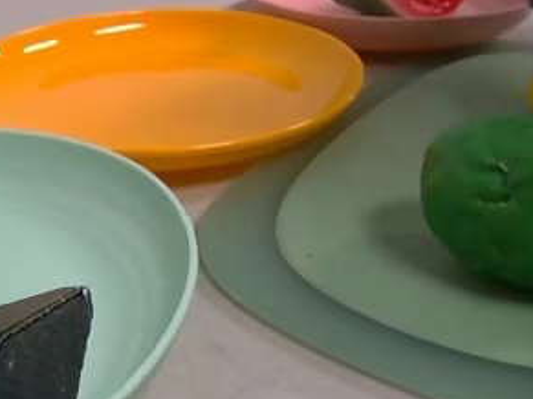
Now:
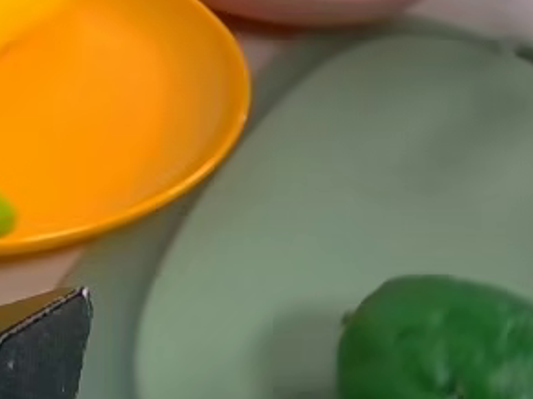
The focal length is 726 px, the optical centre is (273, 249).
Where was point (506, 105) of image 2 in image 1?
out of view
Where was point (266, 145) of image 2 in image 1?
[381, 115]
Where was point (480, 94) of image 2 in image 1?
out of view
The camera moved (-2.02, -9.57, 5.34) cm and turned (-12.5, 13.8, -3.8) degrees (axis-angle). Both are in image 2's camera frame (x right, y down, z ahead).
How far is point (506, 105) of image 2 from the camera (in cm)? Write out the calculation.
Match in image 1: out of view, so can't triangulate
Depth by eye ≈ 32.4 cm
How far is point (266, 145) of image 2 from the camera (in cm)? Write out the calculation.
Match in image 1: (381, 115)
Lens distortion: small
Without the rotation = (381, 115) rotated by (12.5, -13.8, 3.8) degrees = (221, -55)
Shift in y = -55 − 145 = -200 px
Pixels from centre = -55 − 249 = -304 px
Depth = (focal length × move down − pixels from centre × move ahead) ÷ shift = (726 × (-9.57) − (-304) × 5.34) ÷ (-200) = (-6947.82 − (-1623.36)) ÷ (-200) = -5324.46 ÷ (-200) = 26.6 cm
